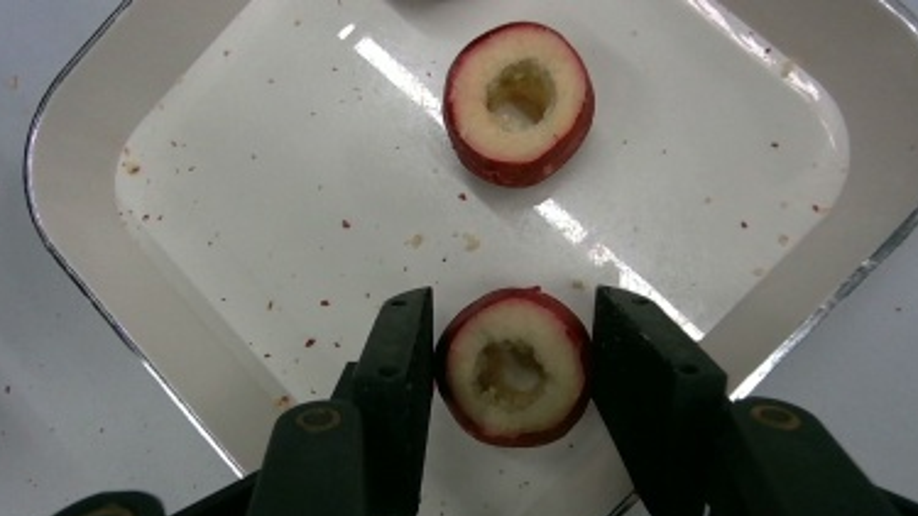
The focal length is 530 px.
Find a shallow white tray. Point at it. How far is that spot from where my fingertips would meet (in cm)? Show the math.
Where the fingertips would meet: at (511, 324), depth ≈ 11.2 cm
Shallow white tray: at (255, 194), depth ≈ 12.8 cm
Forward = object depth − fingertip depth = 12.8 − 11.2 = 1.6 cm
Right of the fingertips ≈ -6.0 cm
Down from the fingertips ≈ -3.0 cm
Distance = √(forward² + right² + down²) = √(1.6² + (-6.0)² + (-3.0)²) = 6.9 cm
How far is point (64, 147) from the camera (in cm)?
12.5
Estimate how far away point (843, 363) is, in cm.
11.0
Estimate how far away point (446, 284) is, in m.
0.12
